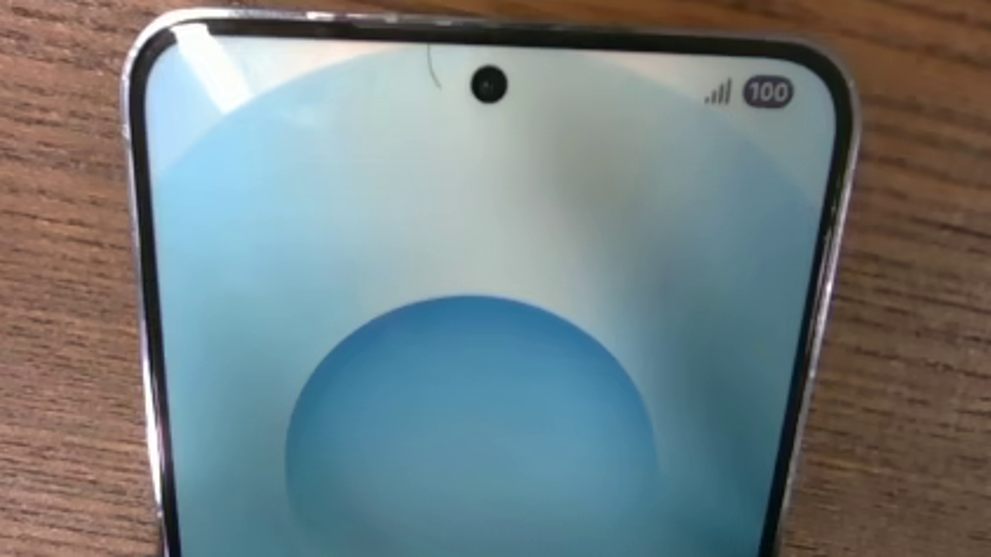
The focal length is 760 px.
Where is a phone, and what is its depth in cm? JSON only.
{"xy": [489, 222], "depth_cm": 7.5}
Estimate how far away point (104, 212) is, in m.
0.084
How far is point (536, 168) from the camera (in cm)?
7.4
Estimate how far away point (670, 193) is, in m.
0.075
